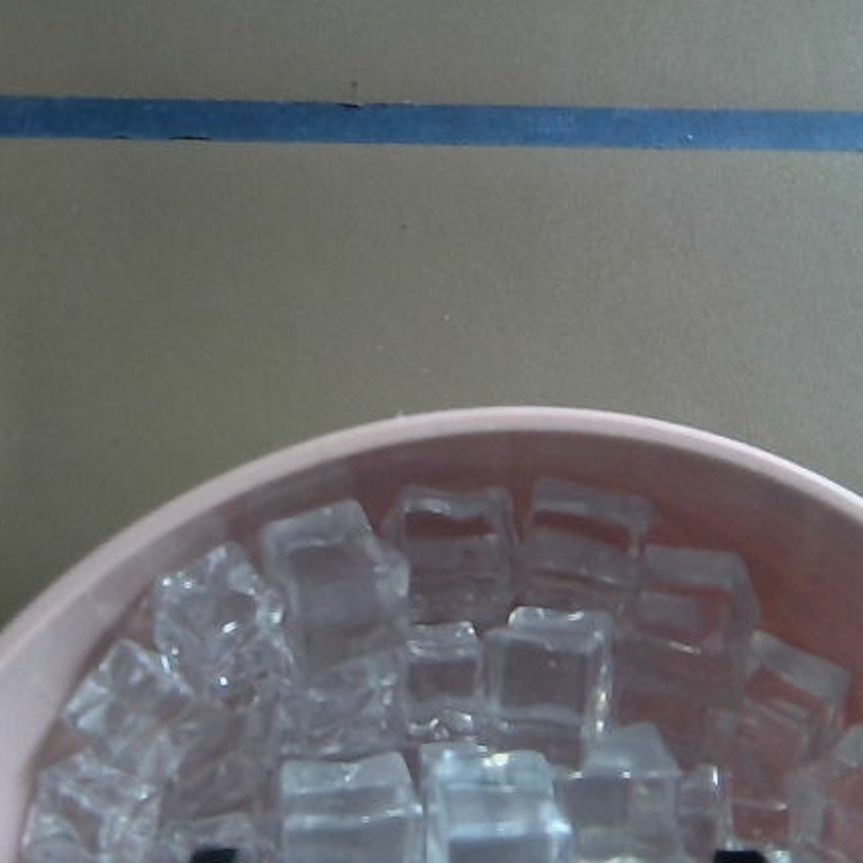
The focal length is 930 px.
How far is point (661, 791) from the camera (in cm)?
17.7
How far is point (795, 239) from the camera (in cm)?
23.9
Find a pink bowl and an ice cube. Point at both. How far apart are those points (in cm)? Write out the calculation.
Pink bowl: at (855, 589), depth ≈ 16.0 cm
Ice cube: at (346, 811), depth ≈ 17.1 cm
Difference across the image ≈ 9.8 cm
Depth difference = 17.1 - 16.0 = 1.1 cm
Straight-line distance = √(difference across the image² + depth difference²) = √(9.8² + 1.1²) = 9.9 cm
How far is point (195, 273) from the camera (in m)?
0.231
